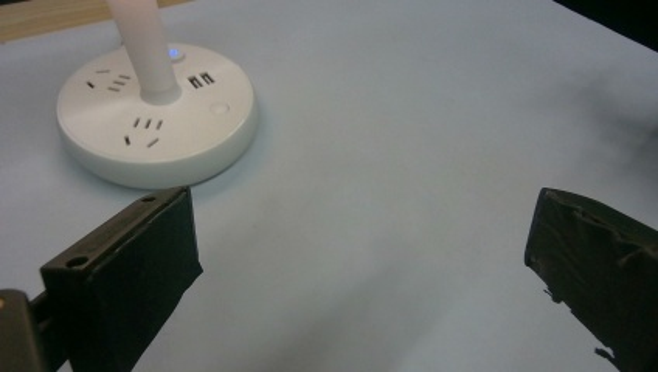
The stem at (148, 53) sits 18 cm from the camera.
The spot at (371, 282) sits 19 cm from the camera.
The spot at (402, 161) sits 25 cm from the camera.
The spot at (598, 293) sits 7 cm from the camera.
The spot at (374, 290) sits 19 cm from the camera.
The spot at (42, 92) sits 24 cm from the camera.
